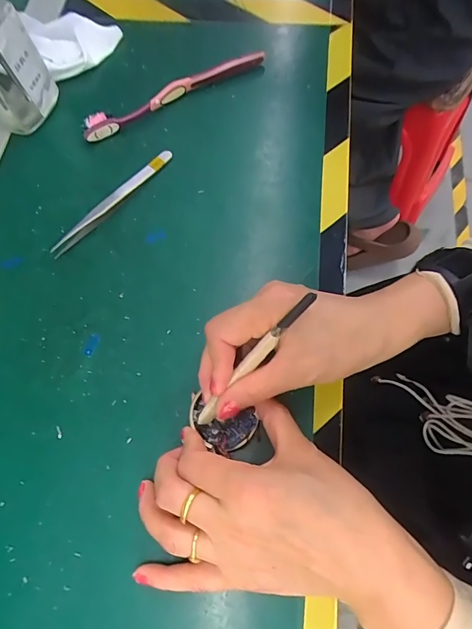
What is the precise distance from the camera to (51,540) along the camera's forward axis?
0.247 meters

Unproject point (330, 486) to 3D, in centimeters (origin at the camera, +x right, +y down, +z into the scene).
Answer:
(4.8, 8.8, 20.9)

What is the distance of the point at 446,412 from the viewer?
0.351 metres

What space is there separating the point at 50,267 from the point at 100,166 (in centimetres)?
10.1

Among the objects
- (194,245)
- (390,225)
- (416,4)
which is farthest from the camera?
(390,225)

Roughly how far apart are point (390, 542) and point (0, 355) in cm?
27.3

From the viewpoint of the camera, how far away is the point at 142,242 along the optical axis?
1.058 ft

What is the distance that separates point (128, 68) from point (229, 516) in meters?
0.407

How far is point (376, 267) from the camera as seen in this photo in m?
1.096

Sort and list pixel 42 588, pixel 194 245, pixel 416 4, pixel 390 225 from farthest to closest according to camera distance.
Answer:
pixel 390 225
pixel 416 4
pixel 194 245
pixel 42 588

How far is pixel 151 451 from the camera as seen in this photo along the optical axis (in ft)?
0.869

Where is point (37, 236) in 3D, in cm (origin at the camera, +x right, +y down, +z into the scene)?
(-15.9, -6.3, 32.8)

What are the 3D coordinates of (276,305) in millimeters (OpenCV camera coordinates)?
(22, -5, 227)

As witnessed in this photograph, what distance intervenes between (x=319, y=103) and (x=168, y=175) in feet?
0.513

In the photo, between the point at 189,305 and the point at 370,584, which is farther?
the point at 189,305

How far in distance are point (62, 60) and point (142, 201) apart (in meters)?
0.181

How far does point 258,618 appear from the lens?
0.744ft

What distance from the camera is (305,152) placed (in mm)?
350

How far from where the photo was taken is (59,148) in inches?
14.47

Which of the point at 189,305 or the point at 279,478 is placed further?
the point at 189,305

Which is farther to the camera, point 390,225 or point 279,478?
point 390,225

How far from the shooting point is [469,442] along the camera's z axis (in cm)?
32.8

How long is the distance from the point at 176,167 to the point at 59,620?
32.3 centimetres
